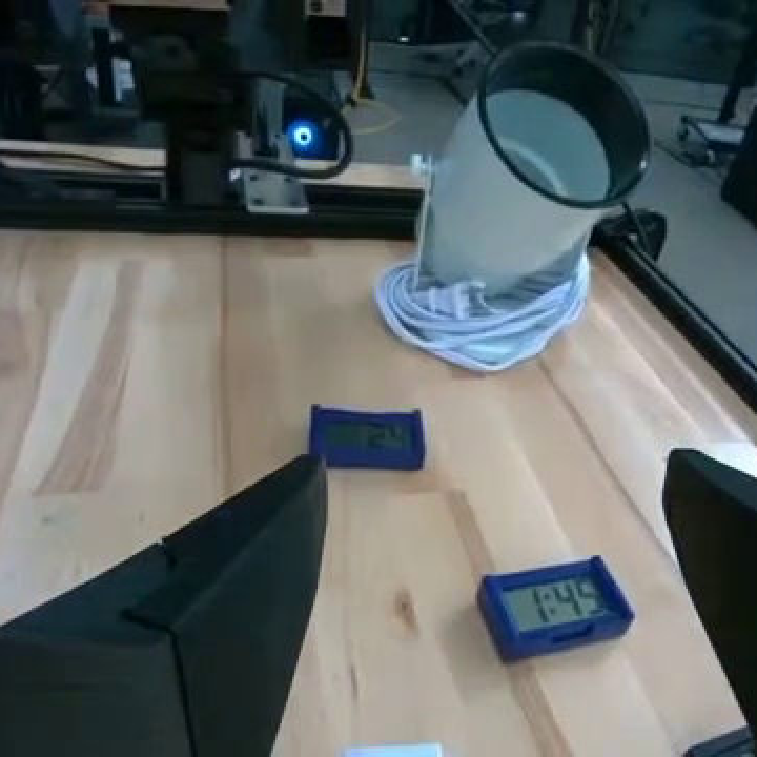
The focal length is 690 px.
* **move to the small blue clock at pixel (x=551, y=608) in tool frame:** right: 1.4 inches / down: 5.8 inches / forward: 6.0 inches
